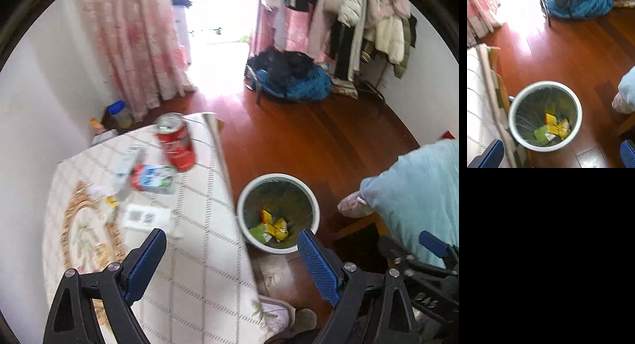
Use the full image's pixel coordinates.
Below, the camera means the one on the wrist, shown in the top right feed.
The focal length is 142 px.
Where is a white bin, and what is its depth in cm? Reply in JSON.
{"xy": [516, 105], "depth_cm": 47.3}
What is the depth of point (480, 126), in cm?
28.8
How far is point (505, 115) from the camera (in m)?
0.475
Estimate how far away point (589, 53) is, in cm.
86.8
